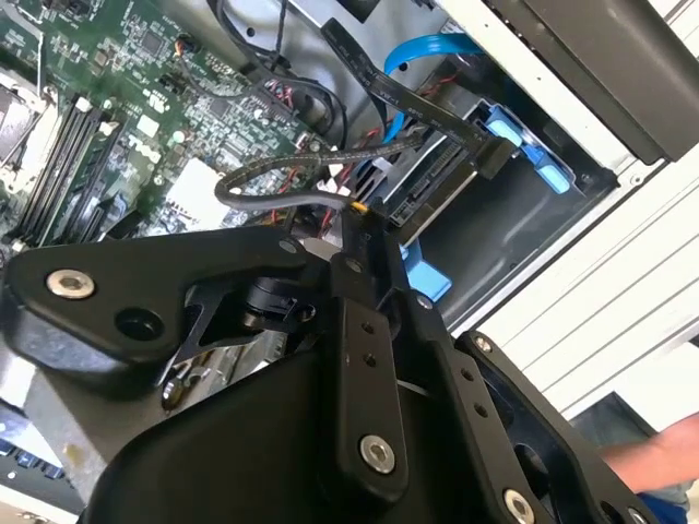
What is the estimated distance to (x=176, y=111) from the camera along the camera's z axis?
325 millimetres

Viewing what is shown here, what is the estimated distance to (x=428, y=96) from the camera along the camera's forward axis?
0.24m

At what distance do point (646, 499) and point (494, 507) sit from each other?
0.90m

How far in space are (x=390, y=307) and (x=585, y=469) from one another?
6.1 centimetres

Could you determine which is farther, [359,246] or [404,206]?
[404,206]

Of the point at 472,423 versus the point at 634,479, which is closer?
the point at 472,423

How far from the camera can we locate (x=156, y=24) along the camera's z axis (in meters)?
0.30

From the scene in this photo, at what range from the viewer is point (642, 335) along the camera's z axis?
0.41m

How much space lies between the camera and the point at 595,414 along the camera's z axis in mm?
754

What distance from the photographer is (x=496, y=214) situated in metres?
0.26

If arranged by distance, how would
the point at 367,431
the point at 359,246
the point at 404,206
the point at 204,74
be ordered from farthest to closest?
the point at 204,74
the point at 404,206
the point at 359,246
the point at 367,431

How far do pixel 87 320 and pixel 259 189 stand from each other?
29.1cm

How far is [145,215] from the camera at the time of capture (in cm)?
36.4

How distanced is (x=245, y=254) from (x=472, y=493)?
6.6cm

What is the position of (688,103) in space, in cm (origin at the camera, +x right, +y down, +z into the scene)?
(13.0, -6.0, 16.3)

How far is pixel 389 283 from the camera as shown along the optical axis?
5.17 inches

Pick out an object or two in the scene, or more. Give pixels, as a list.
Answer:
- thin black braided wire [272, 165]
- flat black cable [431, 109]
- blue cable [438, 49]

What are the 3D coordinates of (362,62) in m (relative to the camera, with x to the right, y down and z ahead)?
(0.005, -0.069, 0.152)
